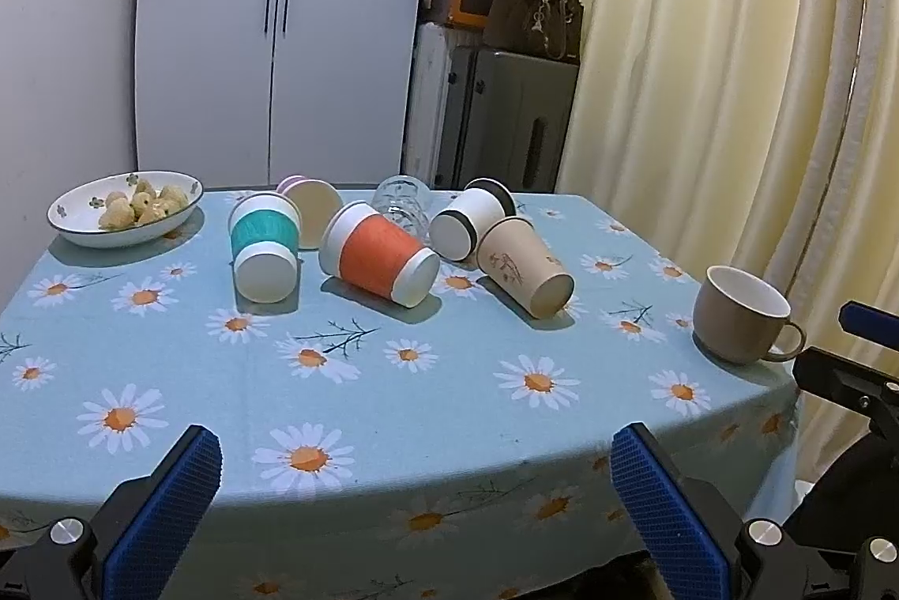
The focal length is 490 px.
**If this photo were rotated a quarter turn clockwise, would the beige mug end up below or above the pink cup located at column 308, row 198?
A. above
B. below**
B.

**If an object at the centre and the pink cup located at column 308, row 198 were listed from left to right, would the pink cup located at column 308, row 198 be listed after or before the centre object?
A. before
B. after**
A.

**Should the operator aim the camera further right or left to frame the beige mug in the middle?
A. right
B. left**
A.

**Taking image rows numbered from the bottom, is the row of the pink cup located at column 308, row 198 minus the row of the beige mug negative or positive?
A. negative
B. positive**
B.

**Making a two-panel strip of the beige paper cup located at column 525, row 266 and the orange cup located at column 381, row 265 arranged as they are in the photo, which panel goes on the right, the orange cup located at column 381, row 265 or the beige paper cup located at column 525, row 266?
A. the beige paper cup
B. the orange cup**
A.

